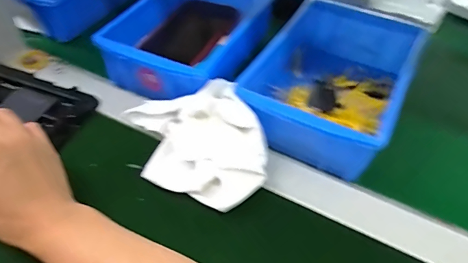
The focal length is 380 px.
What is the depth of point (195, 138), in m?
0.331
